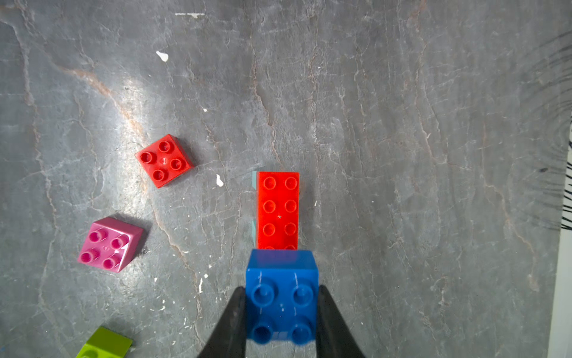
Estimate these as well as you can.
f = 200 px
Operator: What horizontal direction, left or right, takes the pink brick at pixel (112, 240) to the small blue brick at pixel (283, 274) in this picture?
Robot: right
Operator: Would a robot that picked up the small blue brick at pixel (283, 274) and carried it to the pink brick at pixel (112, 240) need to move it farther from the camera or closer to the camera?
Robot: farther
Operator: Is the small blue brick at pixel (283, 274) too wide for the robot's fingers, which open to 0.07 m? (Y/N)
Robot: N
